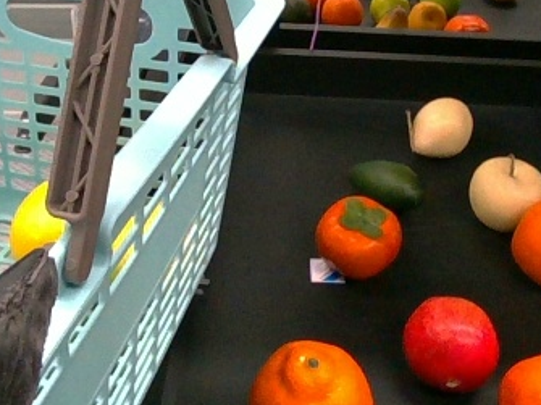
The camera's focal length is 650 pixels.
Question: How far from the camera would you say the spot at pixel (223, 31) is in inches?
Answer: The spot at pixel (223, 31) is at a depth of 11.6 inches.

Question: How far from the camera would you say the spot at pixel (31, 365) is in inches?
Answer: The spot at pixel (31, 365) is at a depth of 3.7 inches.

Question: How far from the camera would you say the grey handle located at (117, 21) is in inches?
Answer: The grey handle located at (117, 21) is at a depth of 6.9 inches.

